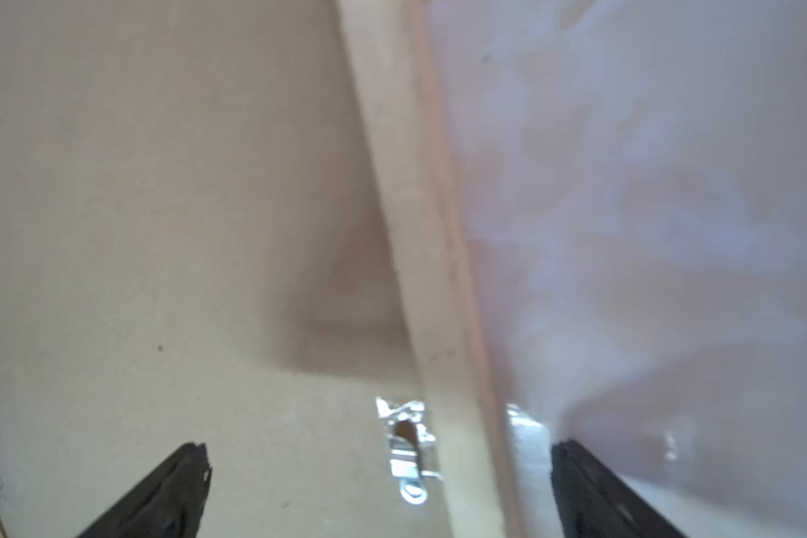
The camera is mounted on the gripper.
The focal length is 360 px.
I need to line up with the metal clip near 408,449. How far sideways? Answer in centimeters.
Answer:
Right 1.2 cm
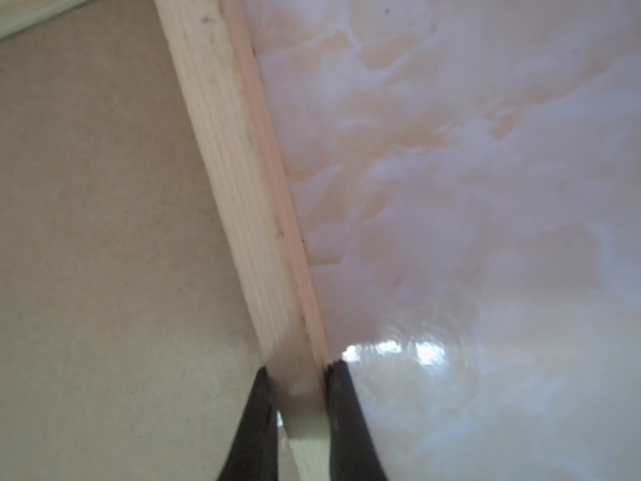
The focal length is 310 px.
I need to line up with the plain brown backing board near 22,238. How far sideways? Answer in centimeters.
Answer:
Left 9.2 cm
